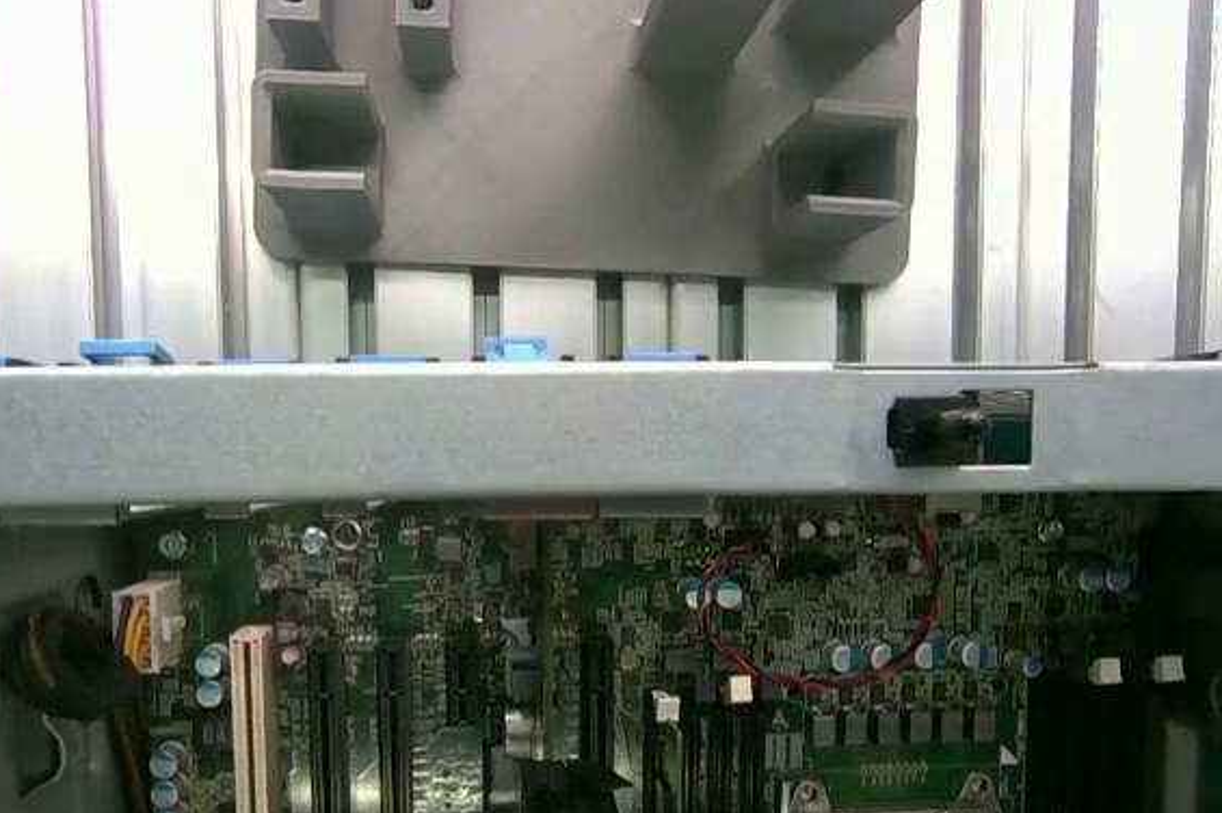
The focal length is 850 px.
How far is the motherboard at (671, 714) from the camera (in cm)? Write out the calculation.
Physical size ≈ 27.3 cm
Edge pixels: (150, 714), (1026, 714)
Size in the image = 1026 - 150 = 876 px
Distance from the camera = focal length × physical size / size in the image = 850 × 27.3 / 876 = 26.5 cm
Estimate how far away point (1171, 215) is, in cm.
28.5
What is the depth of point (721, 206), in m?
0.272
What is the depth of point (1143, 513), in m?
0.269
